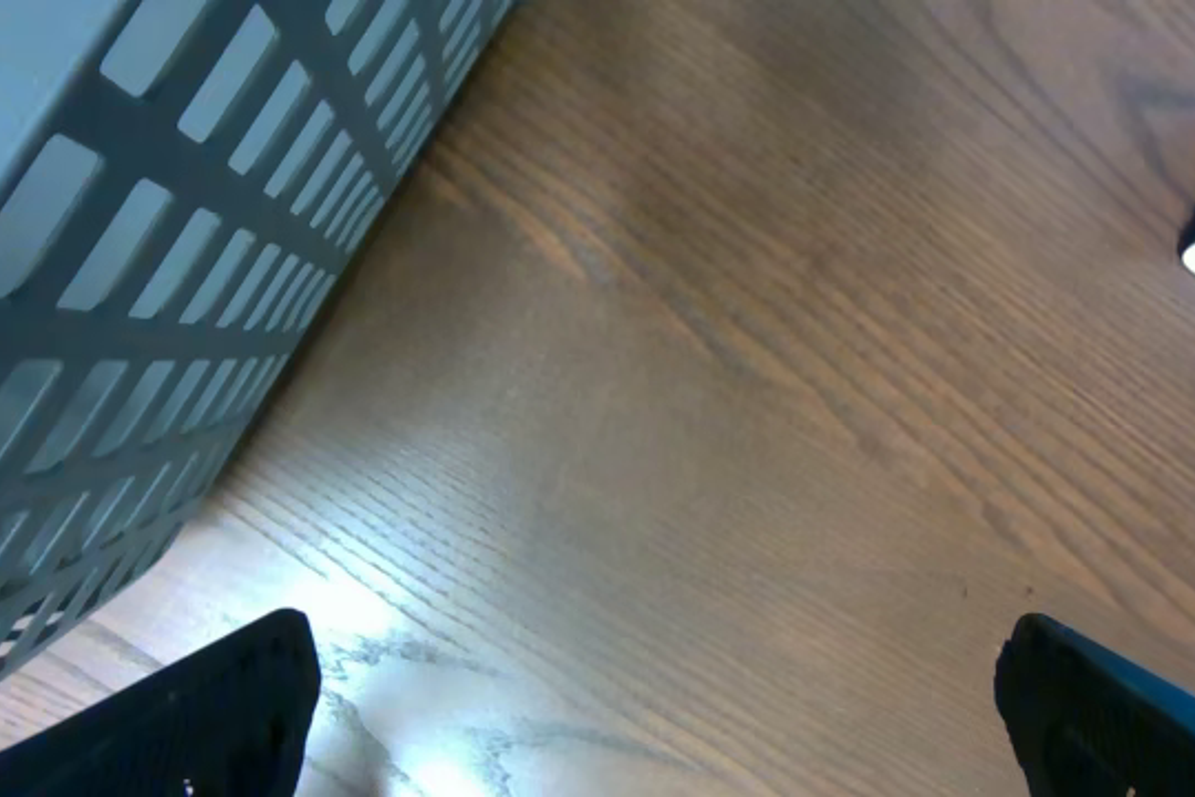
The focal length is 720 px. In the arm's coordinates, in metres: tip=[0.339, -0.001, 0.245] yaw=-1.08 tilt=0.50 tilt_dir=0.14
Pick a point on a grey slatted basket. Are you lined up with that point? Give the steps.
Grey slatted basket: pixel (140, 273)
Spot straight below the gripper: (551, 473)
Offset right in the picture: about -0.092 m
Offset up in the picture: about 0.058 m
Picture right, in the arm's axes = (cos(yaw), sin(yaw)) = (cos(-1.08), sin(-1.08)) = (0.471, -0.882)
Picture up, in the arm's axes = (-sin(yaw), cos(yaw)) = (0.882, 0.471)
Move = offset right * picture right + offset up * picture up = -0.092 * (0.471, -0.882) + 0.058 * (0.882, 0.471) = (0.008, 0.108) m
New position = tip + move = (0.339, -0.001) + (0.008, 0.108) = (0.347, 0.107) m
Length of the move = sqrt(0.008^2 + 0.108^2) = 0.108 m
Lined up (within 0.02 m)? 0.108 >= 0.02, so no
